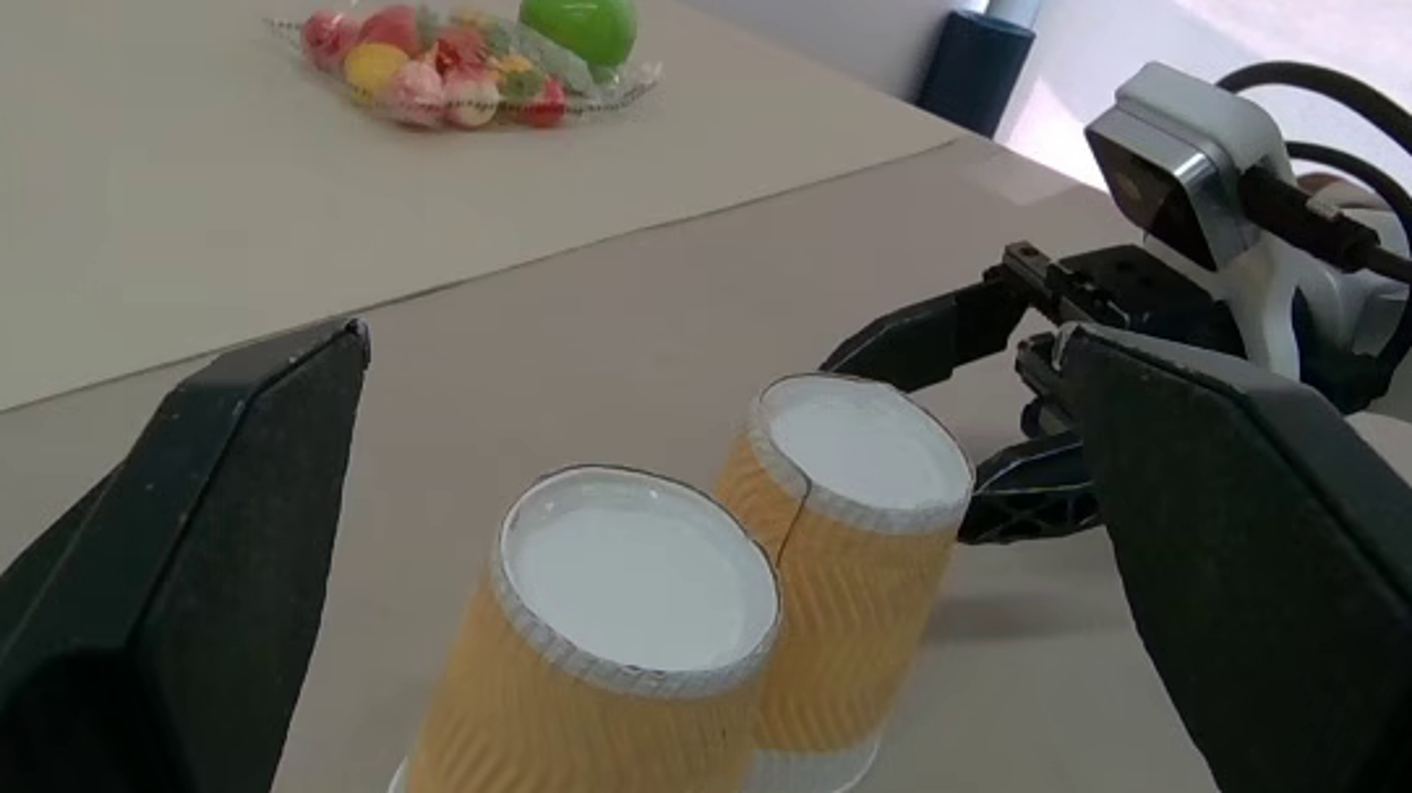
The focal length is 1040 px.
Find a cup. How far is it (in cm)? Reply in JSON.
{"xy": [575, 770], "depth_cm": 17.7}
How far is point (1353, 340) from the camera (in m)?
0.31
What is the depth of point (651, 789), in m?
0.18
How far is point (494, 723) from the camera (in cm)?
17.9
